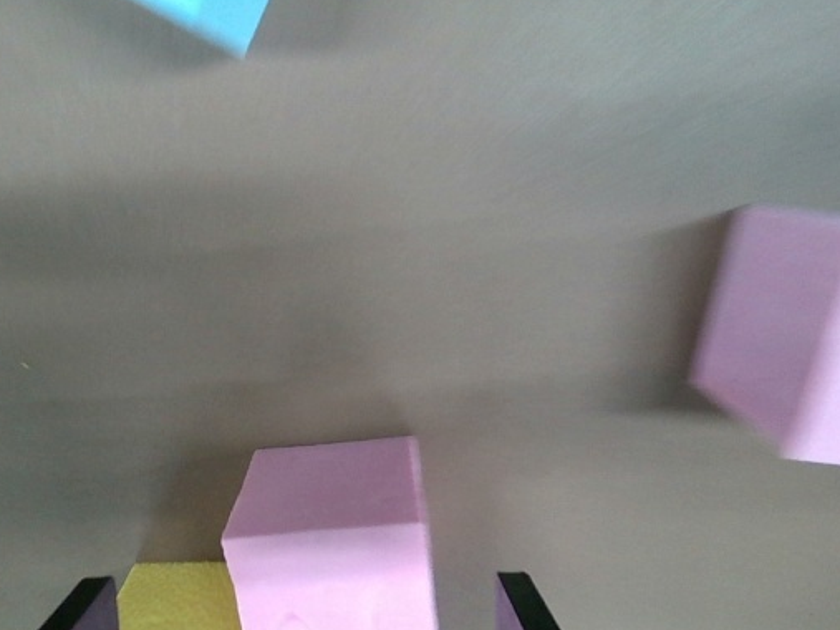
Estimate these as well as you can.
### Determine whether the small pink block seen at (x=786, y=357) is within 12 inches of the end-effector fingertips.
Yes.

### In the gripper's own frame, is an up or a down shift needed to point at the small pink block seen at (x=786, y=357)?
Up.

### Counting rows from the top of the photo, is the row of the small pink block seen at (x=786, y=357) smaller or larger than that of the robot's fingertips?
Smaller.

